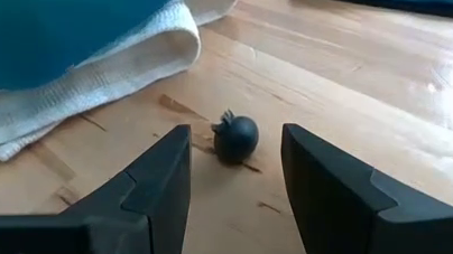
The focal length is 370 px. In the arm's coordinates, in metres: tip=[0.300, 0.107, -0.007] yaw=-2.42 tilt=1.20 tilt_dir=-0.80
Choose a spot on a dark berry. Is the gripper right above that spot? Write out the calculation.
Dark berry: at (236, 135)
Where the gripper would land: (243, 151)
Error right in the image ≈ -0.002 m
Error up in the image ≈ 0.004 m
Image right, in the arm's axes = (cos(yaw), sin(yaw)) = (cos(-2.42), sin(-2.42)) = (-0.751, -0.661)
Image up, in the arm's axes = (-sin(yaw), cos(yaw)) = (0.661, -0.751)
Move = error right × image right + error up × image up = -0.002 × (-0.751, -0.661) + 0.004 × (0.661, -0.751) = (0.004, -0.002) m
Goal = tip + move = (0.300, 0.107) + (0.004, -0.002) = (0.304, 0.105) m
Length of the move = √(0.004² + (-0.002)²) = 0.004 m
Lined up (within 0.02 m)? 0.004 < 0.02, so yes
